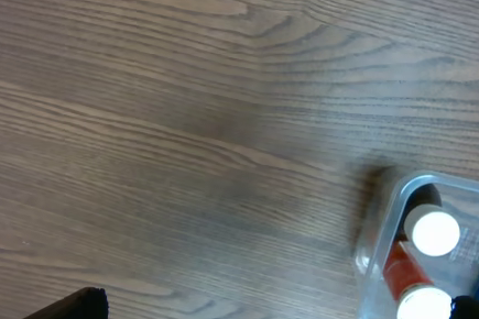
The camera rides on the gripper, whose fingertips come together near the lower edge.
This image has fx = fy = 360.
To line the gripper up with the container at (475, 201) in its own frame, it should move 18.5 cm to the right and 9.0 cm down.
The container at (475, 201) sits 30.2 cm from the gripper's fingertips.
